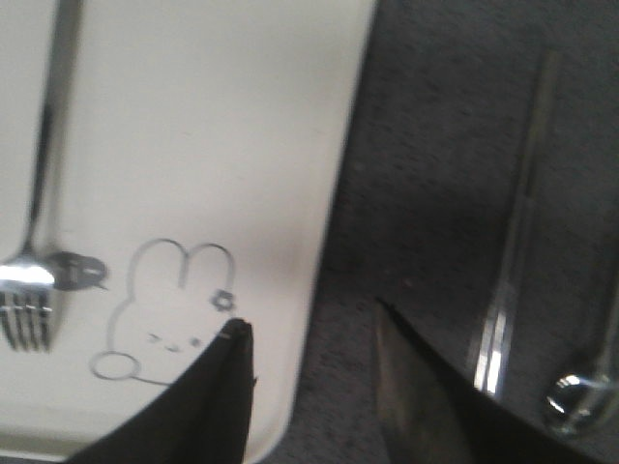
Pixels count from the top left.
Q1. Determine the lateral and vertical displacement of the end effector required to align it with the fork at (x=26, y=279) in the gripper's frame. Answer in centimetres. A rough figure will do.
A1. left by 13 / down by 3

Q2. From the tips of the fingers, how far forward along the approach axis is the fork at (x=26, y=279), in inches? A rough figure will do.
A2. 4

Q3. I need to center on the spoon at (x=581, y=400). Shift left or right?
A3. right

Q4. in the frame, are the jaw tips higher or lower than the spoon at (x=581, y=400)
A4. higher

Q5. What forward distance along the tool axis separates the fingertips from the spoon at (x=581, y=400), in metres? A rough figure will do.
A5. 0.10

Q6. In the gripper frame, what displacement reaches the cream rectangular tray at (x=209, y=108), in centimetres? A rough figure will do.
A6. left by 5 / up by 4 / forward by 13

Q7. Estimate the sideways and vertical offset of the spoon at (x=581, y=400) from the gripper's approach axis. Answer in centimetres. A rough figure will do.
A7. right by 14 / down by 10

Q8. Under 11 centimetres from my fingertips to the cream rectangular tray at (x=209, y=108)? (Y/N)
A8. N

